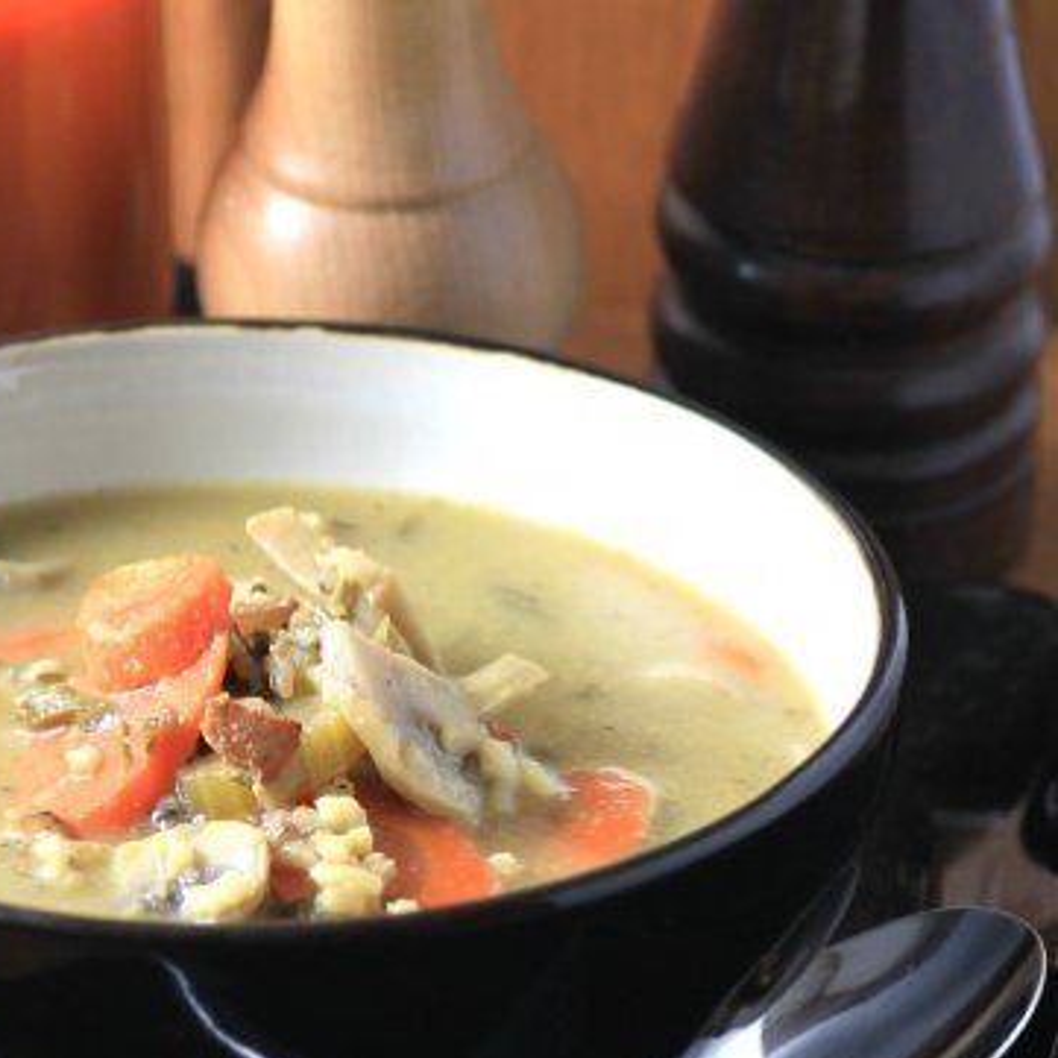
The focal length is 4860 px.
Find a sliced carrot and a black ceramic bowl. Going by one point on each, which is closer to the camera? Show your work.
Sliced carrot: pixel (121, 751), depth ≈ 62.2 cm
Black ceramic bowl: pixel (244, 986), depth ≈ 54.7 cm
Depths: 54.7 < 62.2
Answer: black ceramic bowl
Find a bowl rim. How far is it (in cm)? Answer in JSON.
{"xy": [256, 939], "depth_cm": 54.3}
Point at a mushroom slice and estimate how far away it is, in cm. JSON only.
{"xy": [405, 722], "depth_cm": 61.1}
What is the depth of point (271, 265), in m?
0.766
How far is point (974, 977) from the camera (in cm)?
61.4
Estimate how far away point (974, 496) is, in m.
0.787
